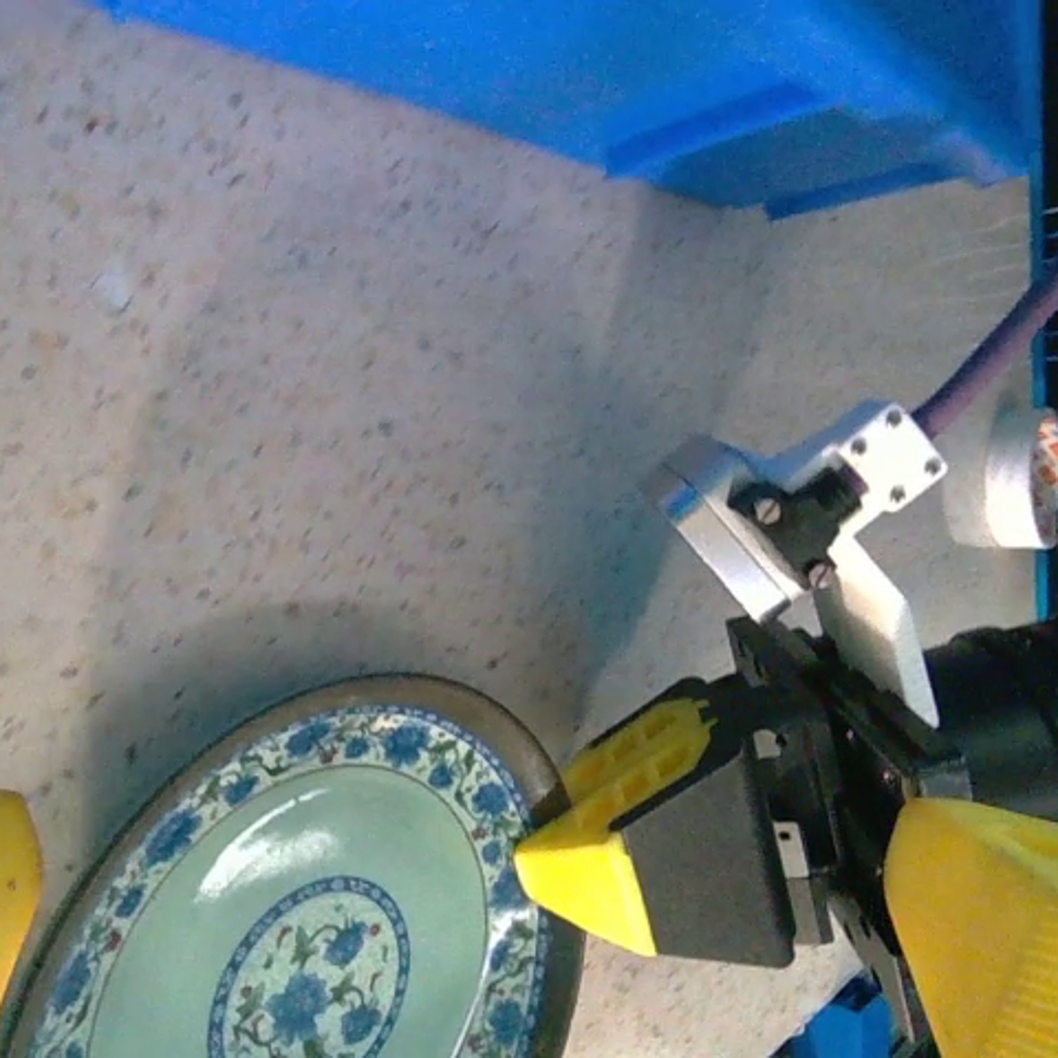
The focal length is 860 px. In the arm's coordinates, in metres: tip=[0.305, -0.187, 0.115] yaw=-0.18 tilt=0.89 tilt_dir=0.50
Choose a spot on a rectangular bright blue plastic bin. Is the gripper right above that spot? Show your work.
Rectangular bright blue plastic bin: at (779, 104)
Going straight down, the gripper lands at: (97, 713)
Gap right in the picture ≈ 0.129 m
Gap up in the picture ≈ 0.139 m
Picture right, in the arm's axes = (cos(yaw), sin(yaw)) = (cos(-0.18), sin(-0.18)) = (0.984, -0.179)
Picture up, in the arm's axes = (-sin(yaw), cos(yaw)) = (0.179, 0.984)
Move = gap right × picture right + gap up × picture up = 0.129 × (0.984, -0.179) + 0.139 × (0.179, 0.984) = (0.152, 0.114) m
Target = tip + move = (0.305, -0.187) + (0.152, 0.114) = (0.457, -0.073) m
Distance to move = √(0.152² + 0.114²) = 0.190 m
Lined up (within 0.02 m)? 0.190 ≥ 0.02, so no
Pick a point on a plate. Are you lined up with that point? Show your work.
Plate: at (311, 898)
Going straight down, the gripper lands at: (97, 713)
Gap right in the picture ≈ 0.047 m
Gap up in the picture ≈ -0.047 m
Picture right, in the arm's axes = (cos(yaw), sin(yaw)) = (cos(-0.18), sin(-0.18)) = (0.984, -0.179)
Picture up, in the arm's axes = (-sin(yaw), cos(yaw)) = (0.179, 0.984)
Move = gap right × picture right + gap up × picture up = 0.047 × (0.984, -0.179) + (-0.047) × (0.179, 0.984) = (0.038, -0.055) m
Target = tip + move = (0.305, -0.187) + (0.038, -0.055) = (0.343, -0.242) m
Distance to move = √(0.038² + (-0.055)²) = 0.067 m
Lined up (within 0.02 m)? 0.067 ≥ 0.02, so no
